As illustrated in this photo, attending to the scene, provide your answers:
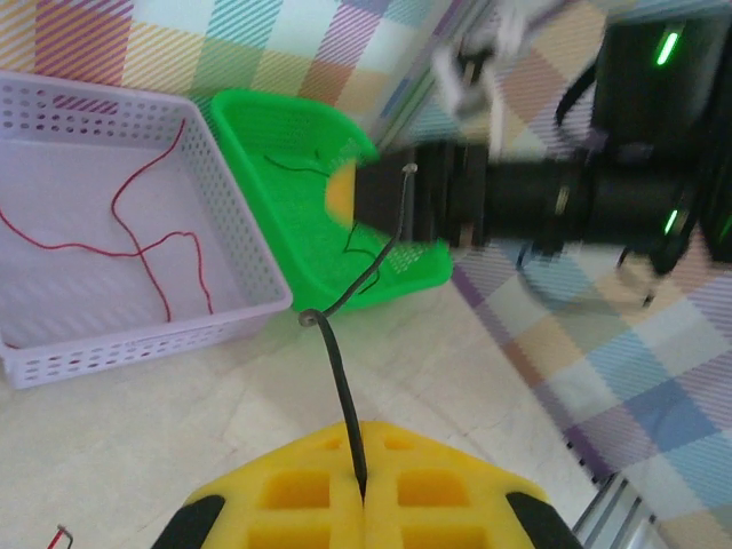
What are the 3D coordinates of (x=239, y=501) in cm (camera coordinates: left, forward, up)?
(1.7, 6.2, -3.1)

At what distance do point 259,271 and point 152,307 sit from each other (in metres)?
0.118

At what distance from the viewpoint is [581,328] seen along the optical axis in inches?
28.69

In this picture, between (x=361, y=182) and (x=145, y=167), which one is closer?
(x=361, y=182)

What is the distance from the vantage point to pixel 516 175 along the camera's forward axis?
255 mm

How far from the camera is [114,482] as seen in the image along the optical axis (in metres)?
0.369

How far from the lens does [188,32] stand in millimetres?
540

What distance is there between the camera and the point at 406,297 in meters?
0.708

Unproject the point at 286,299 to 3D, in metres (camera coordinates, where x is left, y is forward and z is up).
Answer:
(0.077, 0.472, -0.024)

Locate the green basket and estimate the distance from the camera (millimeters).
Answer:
[259,149], 725 millimeters

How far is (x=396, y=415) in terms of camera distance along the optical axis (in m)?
0.559

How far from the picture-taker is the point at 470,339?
731mm

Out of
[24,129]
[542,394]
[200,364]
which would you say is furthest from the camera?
[542,394]

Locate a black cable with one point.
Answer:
[339,382]

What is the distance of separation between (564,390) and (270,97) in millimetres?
677

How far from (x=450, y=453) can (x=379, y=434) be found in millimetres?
14

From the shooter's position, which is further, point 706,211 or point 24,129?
point 24,129

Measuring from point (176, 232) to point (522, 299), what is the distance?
57.5 centimetres

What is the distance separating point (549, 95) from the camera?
0.709 meters
